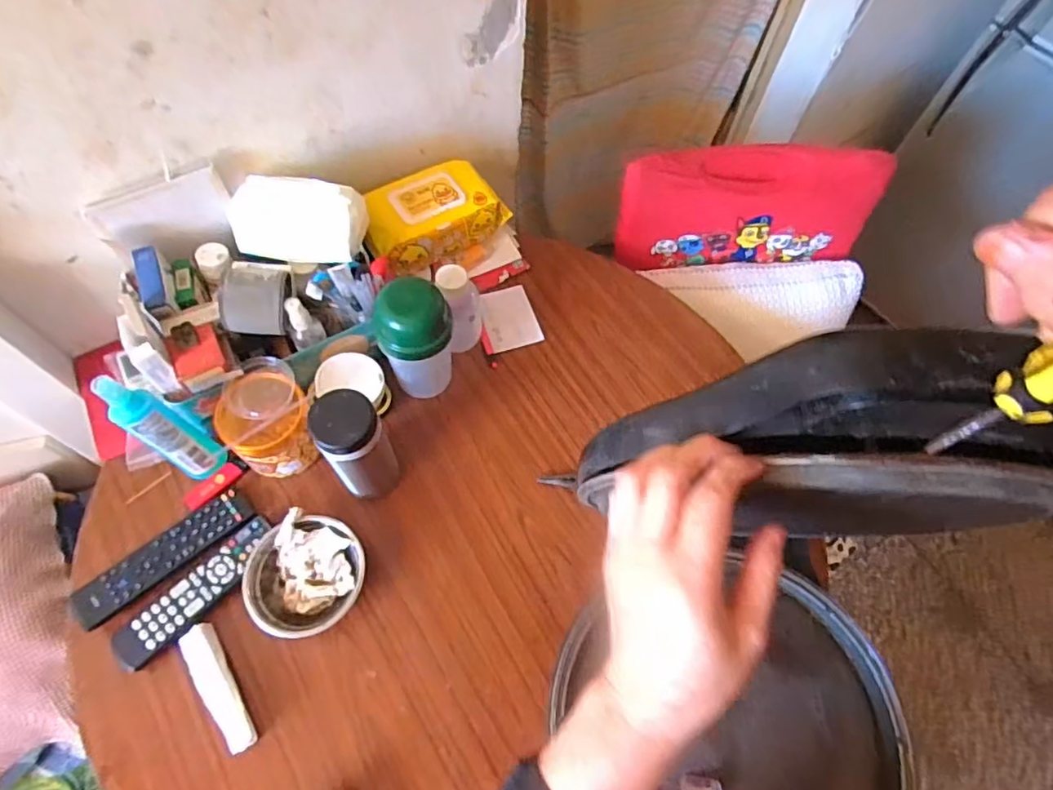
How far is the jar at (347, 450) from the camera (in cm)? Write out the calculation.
Edges: (329, 391), (377, 497)
Physical size across the line of sight ≈ 12.7 cm
Size in pixels = sqrt((377 - 329)^2 + (497 - 391)^2) = 116 px
Focal length ≈ 590 px
Distance from the camera = focal length * physical size / size in pixels = 590 * 12.7 / 116 = 64.6 cm
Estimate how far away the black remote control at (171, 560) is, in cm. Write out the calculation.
Edges: (74, 617), (247, 500)
Physical size across the line of sight ≈ 23.4 cm
Size in pixels = sqrt((247 - 74)^2 + (617 - 500)^2) = 209 px
Distance from the camera = focal length * physical size / size in pixels = 590 * 23.4 / 209 = 66.1 cm
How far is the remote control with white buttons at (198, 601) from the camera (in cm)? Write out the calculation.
Edges: (117, 659), (270, 526)
Physical size across the line of sight ≈ 22.3 cm
Size in pixels = sqrt((270 - 117)^2 + (659 - 526)^2) = 203 px
Distance from the camera = focal length * physical size / size in pixels = 590 * 22.3 / 203 = 64.8 cm
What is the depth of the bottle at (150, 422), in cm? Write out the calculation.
Edges: (95, 378), (222, 467)
Physical size across the line of sight ≈ 16.7 cm
Size in pixels = sqrt((222 - 95)^2 + (467 - 378)^2) = 155 px
Distance from the camera = focal length * physical size / size in pixels = 590 * 16.7 / 155 = 63.6 cm
